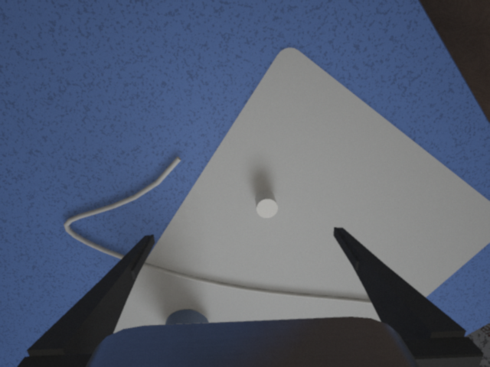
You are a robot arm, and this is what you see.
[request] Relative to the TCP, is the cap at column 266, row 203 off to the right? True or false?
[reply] True
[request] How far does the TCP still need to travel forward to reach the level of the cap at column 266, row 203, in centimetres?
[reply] 8.9 centimetres
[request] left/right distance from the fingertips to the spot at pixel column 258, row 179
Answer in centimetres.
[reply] 1.6 centimetres right
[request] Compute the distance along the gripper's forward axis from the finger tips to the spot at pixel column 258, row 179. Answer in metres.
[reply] 0.110 metres
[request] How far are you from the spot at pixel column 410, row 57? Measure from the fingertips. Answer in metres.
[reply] 0.206 metres
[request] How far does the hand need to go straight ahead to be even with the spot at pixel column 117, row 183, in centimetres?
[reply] 11.0 centimetres
